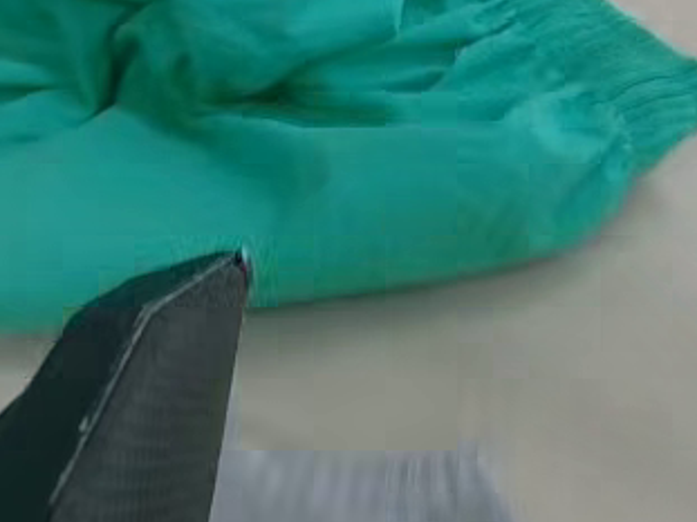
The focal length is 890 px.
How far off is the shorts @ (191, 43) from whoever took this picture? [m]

0.233 meters

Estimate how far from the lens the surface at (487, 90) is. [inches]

9.3 inches

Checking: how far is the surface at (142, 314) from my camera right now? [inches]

3.0 inches

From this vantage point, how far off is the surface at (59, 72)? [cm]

25.6 centimeters

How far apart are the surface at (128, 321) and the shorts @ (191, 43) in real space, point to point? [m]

0.170 meters

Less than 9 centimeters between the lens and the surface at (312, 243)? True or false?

false

